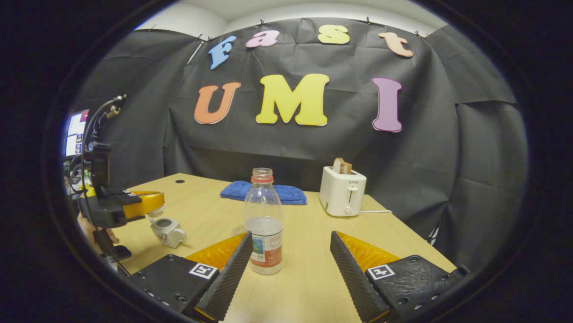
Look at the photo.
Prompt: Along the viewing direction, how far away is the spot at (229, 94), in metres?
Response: 0.841 metres

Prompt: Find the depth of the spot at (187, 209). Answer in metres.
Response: 0.457 metres

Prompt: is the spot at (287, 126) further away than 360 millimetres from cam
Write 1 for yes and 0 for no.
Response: 1

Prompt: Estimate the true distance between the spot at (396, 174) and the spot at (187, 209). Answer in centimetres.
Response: 89.4 centimetres

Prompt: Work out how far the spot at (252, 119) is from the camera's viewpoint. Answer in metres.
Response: 0.800 metres

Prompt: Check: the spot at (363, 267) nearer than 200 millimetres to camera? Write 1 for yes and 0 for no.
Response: 1

